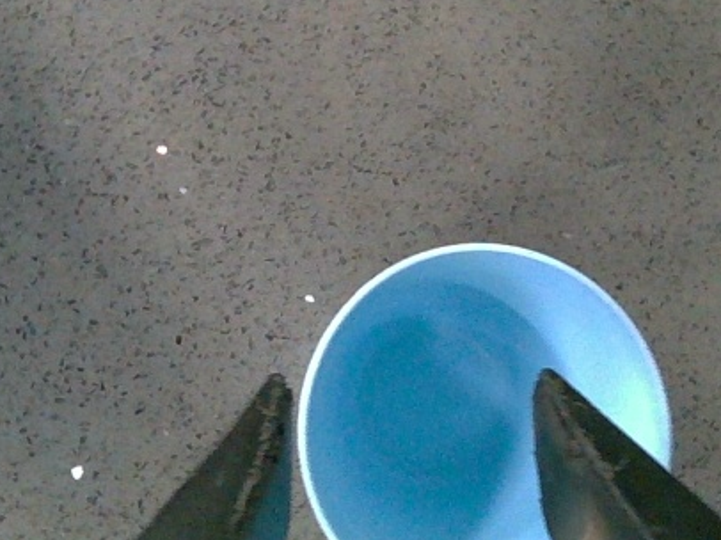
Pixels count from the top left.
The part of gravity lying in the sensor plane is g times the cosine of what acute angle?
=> 80 degrees.
